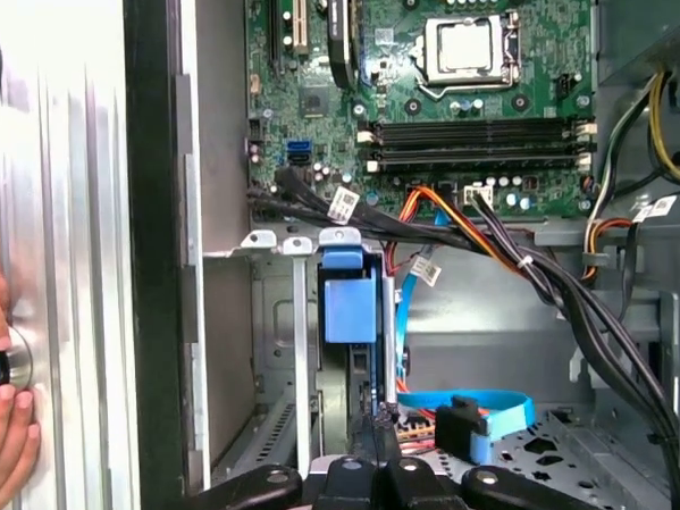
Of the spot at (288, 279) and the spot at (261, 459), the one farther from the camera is the spot at (288, 279).
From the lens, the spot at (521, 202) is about 0.308 m away.
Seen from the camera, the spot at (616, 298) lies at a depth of 0.260 m.
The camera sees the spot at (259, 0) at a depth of 0.327 m.
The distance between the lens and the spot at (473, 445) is 0.131 m.
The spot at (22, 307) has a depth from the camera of 0.371 m.
